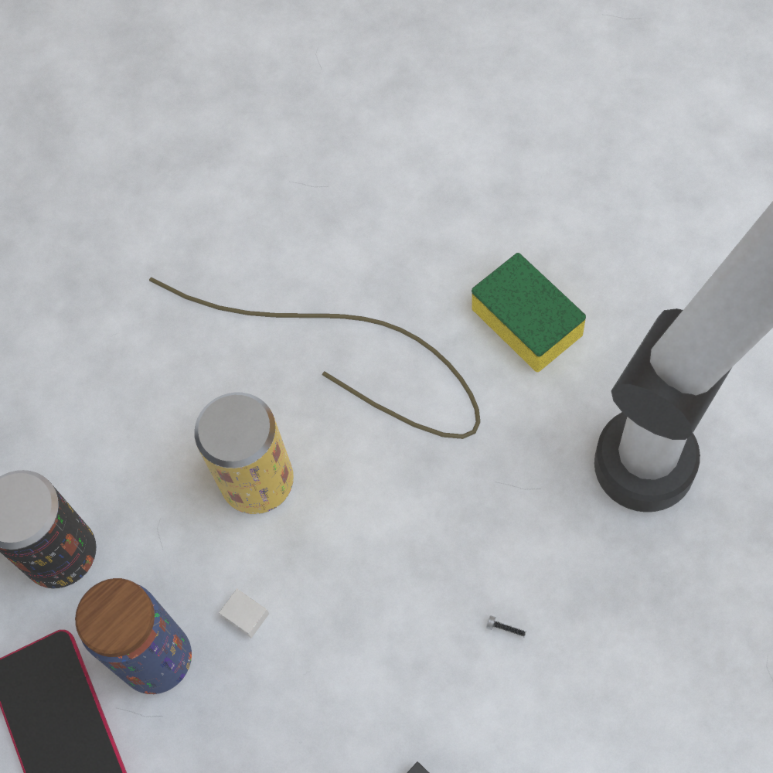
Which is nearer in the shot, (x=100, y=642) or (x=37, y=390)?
(x=100, y=642)

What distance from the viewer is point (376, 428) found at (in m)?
1.16

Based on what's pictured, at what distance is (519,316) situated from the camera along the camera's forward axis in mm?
1153

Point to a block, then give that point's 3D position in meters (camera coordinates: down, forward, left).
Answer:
(243, 613), at (0.190, 1.081, 0.120)

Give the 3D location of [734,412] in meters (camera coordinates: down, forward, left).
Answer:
(0.023, 1.144, -0.309)

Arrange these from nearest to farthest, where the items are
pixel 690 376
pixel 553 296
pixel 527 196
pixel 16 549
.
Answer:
pixel 690 376
pixel 16 549
pixel 553 296
pixel 527 196

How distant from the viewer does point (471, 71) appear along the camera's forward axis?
1317 mm

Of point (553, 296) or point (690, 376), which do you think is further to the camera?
point (553, 296)

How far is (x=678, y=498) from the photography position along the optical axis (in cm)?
109.8

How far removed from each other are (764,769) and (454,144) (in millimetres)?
645

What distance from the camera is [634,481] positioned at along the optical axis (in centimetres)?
108.7

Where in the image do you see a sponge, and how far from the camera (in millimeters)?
(528, 311), 1155 millimeters

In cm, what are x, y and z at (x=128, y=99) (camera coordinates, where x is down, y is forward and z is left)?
(-29.6, 133.0, 26.6)

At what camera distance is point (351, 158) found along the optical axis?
1.28m

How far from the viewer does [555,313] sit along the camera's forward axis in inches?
45.37

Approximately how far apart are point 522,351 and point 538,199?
174 millimetres

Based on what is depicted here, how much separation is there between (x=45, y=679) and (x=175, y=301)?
36.9cm

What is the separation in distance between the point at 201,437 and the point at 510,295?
31.6cm

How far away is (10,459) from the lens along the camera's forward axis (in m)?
1.17
